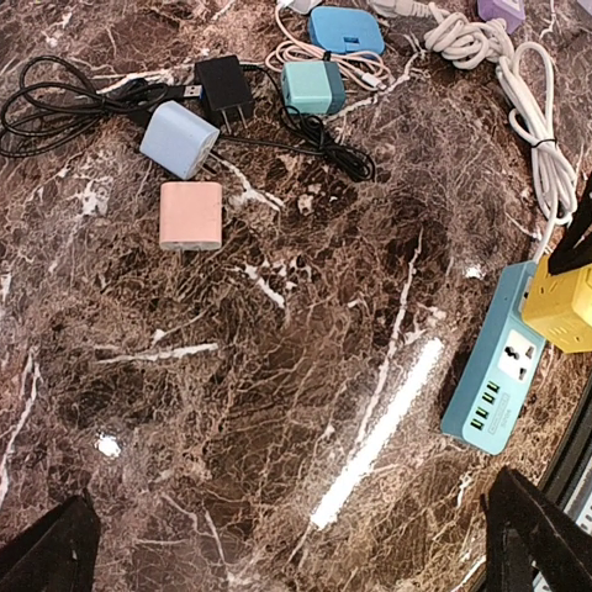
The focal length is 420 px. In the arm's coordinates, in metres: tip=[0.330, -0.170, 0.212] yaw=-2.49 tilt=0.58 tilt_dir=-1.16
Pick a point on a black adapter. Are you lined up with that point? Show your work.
Black adapter: pixel (227, 99)
Where the gripper would land: (226, 416)
Offset right in the picture ≈ -0.003 m
Offset up in the picture ≈ 0.226 m
Picture right, in the arm's axes = (cos(yaw), sin(yaw)) = (cos(-2.49), sin(-2.49)) = (-0.795, -0.606)
Picture up, in the arm's axes = (-sin(yaw), cos(yaw)) = (0.606, -0.795)
Move = offset right · picture right + offset up · picture up = -0.003 · (-0.795, -0.606) + 0.226 · (0.606, -0.795) = (0.139, -0.178) m
New position = tip + move = (0.330, -0.170) + (0.139, -0.178) = (0.469, -0.348) m
Length of the move = √(0.139² + (-0.178)²) = 0.226 m
Lined up (within 0.02 m)? 0.226 ≥ 0.02, so no
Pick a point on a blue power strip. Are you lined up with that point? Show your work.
Blue power strip: pixel (496, 381)
Where the gripper would land: (226, 416)
Offset right in the picture ≈ 0.202 m
Offset up in the picture ≈ 0.016 m
Picture right, in the arm's axes = (cos(yaw), sin(yaw)) = (cos(-2.49), sin(-2.49)) = (-0.795, -0.606)
Picture up, in the arm's axes = (-sin(yaw), cos(yaw)) = (0.606, -0.795)
Move = offset right · picture right + offset up · picture up = 0.202 · (-0.795, -0.606) + 0.016 · (0.606, -0.795) = (-0.151, -0.135) m
New position = tip + move = (0.330, -0.170) + (-0.151, -0.135) = (0.179, -0.305) m
Length of the move = √((-0.151)² + (-0.135)²) = 0.203 m
Lined up (within 0.02 m)? 0.203 ≥ 0.02, so no
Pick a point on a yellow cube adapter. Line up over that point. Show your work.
Yellow cube adapter: pixel (577, 308)
Where the gripper would land: (226, 416)
Offset right in the picture ≈ 0.214 m
Offset up in the picture ≈ 0.062 m
Picture right, in the arm's axes = (cos(yaw), sin(yaw)) = (cos(-2.49), sin(-2.49)) = (-0.795, -0.606)
Picture up, in the arm's axes = (-sin(yaw), cos(yaw)) = (0.606, -0.795)
Move = offset right · picture right + offset up · picture up = 0.214 · (-0.795, -0.606) + 0.062 · (0.606, -0.795) = (-0.133, -0.179) m
New position = tip + move = (0.330, -0.170) + (-0.133, -0.179) = (0.197, -0.349) m
Length of the move = √((-0.133)² + (-0.179)²) = 0.223 m
Lined up before the move (within 0.02 m)? 0.223 ≥ 0.02, so no
